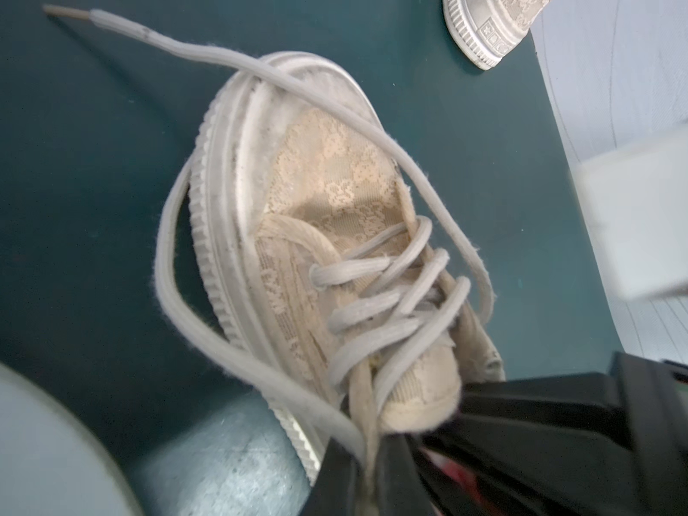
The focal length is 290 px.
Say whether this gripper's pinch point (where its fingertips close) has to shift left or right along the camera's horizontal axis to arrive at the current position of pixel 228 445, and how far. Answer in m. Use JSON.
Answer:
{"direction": "left", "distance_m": 0.056}

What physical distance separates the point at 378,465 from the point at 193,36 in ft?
0.59

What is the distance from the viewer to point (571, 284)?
0.32 meters

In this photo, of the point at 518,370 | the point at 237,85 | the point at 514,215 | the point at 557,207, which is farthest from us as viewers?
the point at 557,207

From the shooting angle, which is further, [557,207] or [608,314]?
[608,314]

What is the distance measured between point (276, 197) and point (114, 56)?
9.0 centimetres

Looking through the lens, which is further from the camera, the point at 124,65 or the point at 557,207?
the point at 557,207

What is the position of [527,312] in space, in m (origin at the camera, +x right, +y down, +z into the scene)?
(0.176, 0.049, 0.263)

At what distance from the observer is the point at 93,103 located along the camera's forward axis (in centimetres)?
11.9

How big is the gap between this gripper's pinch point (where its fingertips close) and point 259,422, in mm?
62

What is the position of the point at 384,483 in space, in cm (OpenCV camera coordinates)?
(0.9, 4.7, 6.4)

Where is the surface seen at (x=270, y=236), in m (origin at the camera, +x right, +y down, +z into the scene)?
(-0.025, -0.007, 0.102)

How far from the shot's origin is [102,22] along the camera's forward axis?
0.12 meters

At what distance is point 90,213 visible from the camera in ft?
0.38

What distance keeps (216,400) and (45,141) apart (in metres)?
0.11

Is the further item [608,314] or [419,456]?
[608,314]

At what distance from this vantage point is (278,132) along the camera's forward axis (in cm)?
10.9

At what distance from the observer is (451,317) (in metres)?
0.09

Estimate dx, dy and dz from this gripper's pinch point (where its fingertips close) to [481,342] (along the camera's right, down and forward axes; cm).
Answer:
(4.4, -1.9, 1.0)

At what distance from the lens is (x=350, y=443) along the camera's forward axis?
2.77 inches

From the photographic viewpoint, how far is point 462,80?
25.7 cm

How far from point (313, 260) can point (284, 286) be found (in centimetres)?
1.3

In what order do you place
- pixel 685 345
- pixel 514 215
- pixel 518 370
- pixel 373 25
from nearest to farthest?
pixel 373 25 < pixel 518 370 < pixel 514 215 < pixel 685 345

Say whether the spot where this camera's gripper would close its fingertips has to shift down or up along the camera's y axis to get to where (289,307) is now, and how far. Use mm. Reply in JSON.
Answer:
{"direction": "up", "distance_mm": 34}

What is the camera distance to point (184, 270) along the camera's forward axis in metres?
0.13

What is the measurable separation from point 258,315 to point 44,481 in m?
0.07
